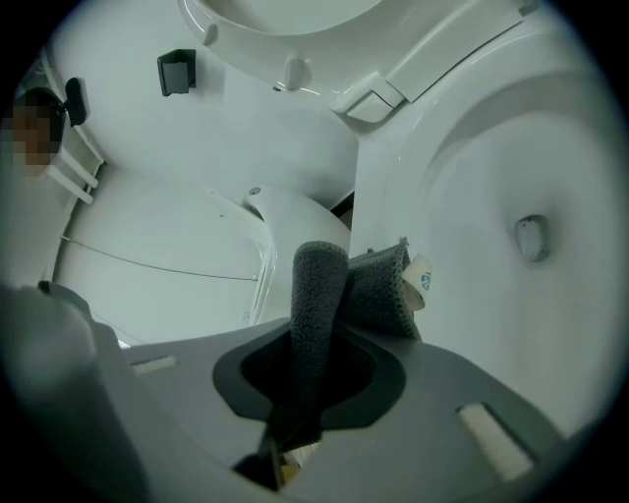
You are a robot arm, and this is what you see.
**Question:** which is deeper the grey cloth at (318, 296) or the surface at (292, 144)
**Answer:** The surface at (292, 144).

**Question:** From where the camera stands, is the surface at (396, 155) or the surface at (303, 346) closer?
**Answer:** The surface at (303, 346).

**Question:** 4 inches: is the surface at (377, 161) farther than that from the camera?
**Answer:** Yes.

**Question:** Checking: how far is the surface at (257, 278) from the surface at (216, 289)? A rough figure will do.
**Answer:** 14 inches.

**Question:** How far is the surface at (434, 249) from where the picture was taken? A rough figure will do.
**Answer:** 5 inches.

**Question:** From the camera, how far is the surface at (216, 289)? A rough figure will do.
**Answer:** 42 inches.

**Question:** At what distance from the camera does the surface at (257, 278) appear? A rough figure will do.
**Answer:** 46 inches.

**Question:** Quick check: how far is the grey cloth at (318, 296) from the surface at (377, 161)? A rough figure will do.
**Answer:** 7 inches.

